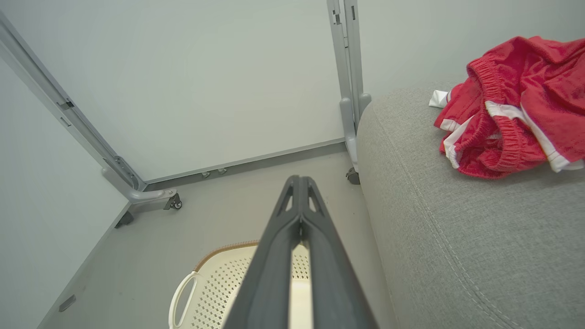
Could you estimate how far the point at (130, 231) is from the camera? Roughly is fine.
Looks like 90 centimeters.

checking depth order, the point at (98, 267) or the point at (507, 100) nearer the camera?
The point at (507, 100), by the look of it.

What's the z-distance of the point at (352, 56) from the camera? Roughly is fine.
I'd estimate 71 centimeters.

